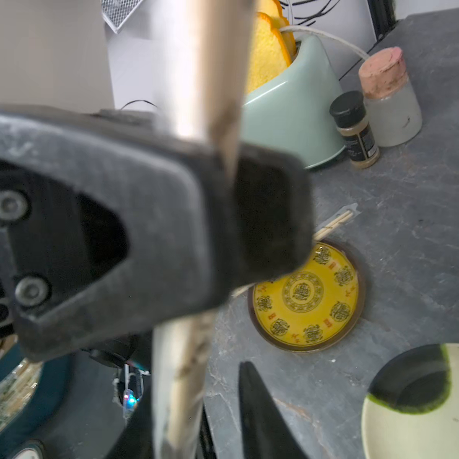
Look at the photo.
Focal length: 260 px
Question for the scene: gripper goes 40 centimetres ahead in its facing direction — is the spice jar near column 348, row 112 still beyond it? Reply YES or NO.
NO.
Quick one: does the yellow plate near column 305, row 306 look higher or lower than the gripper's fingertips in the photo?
Higher.
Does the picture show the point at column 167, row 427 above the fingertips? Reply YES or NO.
NO.
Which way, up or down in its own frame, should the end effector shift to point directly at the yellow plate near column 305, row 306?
down
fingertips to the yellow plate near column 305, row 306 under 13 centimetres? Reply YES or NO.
NO.
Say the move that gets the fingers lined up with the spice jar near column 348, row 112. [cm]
18.4 to the right; 6.5 up
